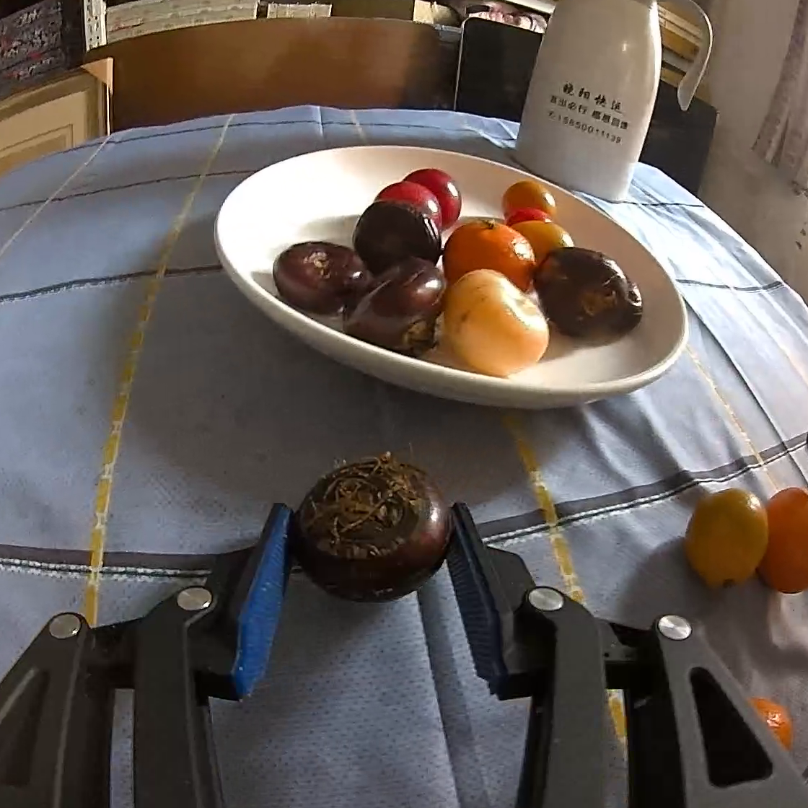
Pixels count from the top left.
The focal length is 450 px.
Q: First claim: the dark brown round fruit at column 372, row 529 is closer to the camera than the tall white thermos jug. Second claim: the tall white thermos jug is closer to the camera than the dark brown round fruit at column 372, row 529. Which should be accepted, the first claim or the second claim?
A: The first claim
Q: If depth is the z coordinate along the optical axis, pointing away from the lens, is the depth of the tall white thermos jug higher than that of the dark brown round fruit at column 372, row 529?
A: Yes
Q: To correct an aim that landed on the tall white thermos jug when the dark brown round fruit at column 372, row 529 was the target, which way in the image should it move, left or right?
A: Left
Q: In this frame rotated by 180 degrees, is the dark brown round fruit at column 372, row 529 to the right or left of the tall white thermos jug?
A: Right
Q: If you index the photo as a matrix with rows counted from the top, does the dark brown round fruit at column 372, row 529 sit in a later row than the small orange fruit at column 480, row 242?
A: Yes
